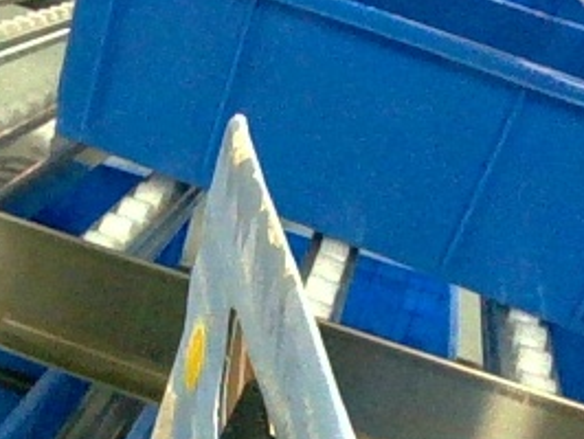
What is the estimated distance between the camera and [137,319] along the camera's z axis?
54.3 cm

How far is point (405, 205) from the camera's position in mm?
648

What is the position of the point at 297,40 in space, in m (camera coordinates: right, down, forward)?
(0.004, -0.127, 0.618)

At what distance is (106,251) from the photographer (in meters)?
0.497

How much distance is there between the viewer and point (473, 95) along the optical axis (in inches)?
23.94

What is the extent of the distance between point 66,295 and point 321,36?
249mm

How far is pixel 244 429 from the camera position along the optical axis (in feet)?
0.267

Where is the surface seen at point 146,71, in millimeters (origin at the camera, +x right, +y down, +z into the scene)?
(-110, -113, 658)

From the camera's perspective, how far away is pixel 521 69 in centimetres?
58.6

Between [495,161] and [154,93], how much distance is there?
9.95 inches

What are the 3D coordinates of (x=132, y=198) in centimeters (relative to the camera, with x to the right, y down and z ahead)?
(-11.7, -1.6, 64.1)

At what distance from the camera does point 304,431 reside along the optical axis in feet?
0.266

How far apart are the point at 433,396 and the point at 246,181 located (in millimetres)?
419

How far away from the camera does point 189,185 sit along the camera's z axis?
0.688 m

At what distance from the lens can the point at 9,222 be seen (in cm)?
53.6
